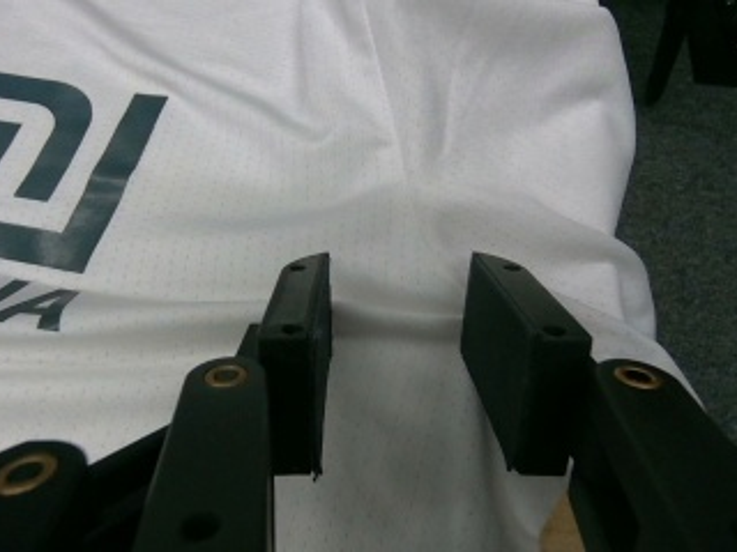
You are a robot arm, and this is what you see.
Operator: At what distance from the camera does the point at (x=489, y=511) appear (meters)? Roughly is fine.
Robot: The point at (x=489, y=511) is at a depth of 0.09 m.
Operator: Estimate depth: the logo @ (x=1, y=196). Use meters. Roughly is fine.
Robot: Looking through the camera, the logo @ (x=1, y=196) is about 0.13 m away.
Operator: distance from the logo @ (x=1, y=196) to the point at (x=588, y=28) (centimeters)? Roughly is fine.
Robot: The logo @ (x=1, y=196) and the point at (x=588, y=28) sit about 17 cm from each other.
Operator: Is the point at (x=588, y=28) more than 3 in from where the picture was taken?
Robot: yep
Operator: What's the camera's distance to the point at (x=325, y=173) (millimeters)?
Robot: From where the picture was taken, the point at (x=325, y=173) is about 134 mm away.
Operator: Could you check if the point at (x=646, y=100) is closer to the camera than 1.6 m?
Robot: yep
